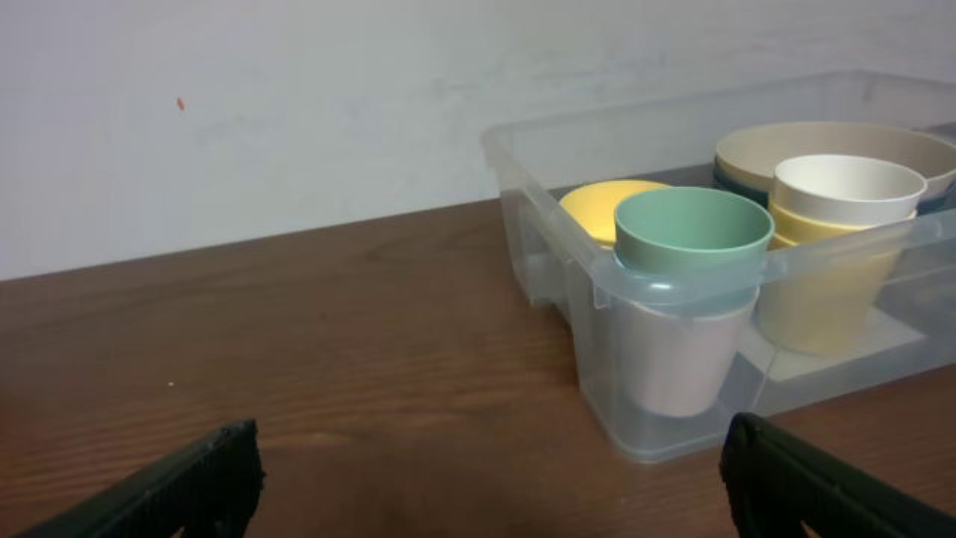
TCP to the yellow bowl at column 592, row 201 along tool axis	343 mm
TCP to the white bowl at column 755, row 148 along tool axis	366 mm
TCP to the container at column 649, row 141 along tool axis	381 mm
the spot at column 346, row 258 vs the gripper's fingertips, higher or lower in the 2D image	higher
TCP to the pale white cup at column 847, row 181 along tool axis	221 mm
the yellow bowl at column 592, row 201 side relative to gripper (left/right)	right
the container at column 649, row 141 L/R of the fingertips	right
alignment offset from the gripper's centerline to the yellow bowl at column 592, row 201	right 98 mm and down 62 mm
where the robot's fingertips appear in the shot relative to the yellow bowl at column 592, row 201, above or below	below
